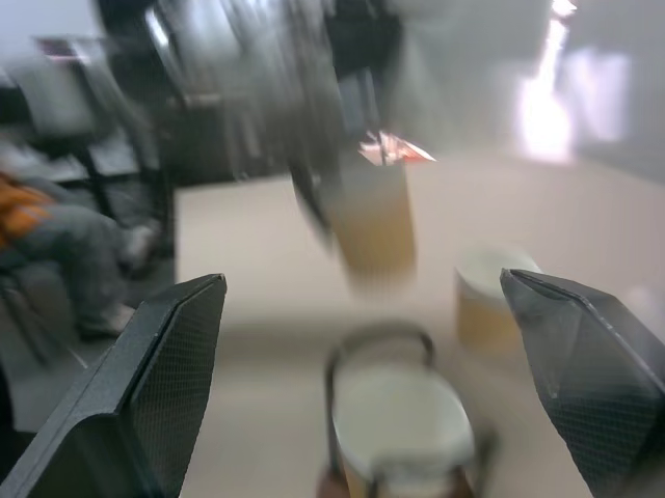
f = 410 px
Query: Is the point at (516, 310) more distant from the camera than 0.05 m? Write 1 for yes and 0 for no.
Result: 1
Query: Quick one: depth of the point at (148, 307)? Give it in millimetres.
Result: 75 mm
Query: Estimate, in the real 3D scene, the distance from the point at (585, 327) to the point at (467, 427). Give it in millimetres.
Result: 167 mm
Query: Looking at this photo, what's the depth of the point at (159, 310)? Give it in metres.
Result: 0.074 m
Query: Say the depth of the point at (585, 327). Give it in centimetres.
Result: 7.2 cm
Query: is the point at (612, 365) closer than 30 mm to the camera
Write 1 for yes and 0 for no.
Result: 0
